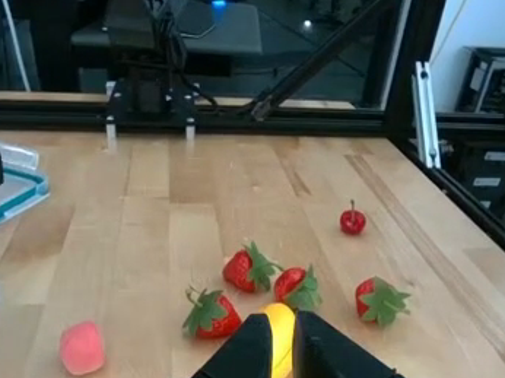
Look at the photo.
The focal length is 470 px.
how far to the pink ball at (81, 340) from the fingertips 8.5 inches
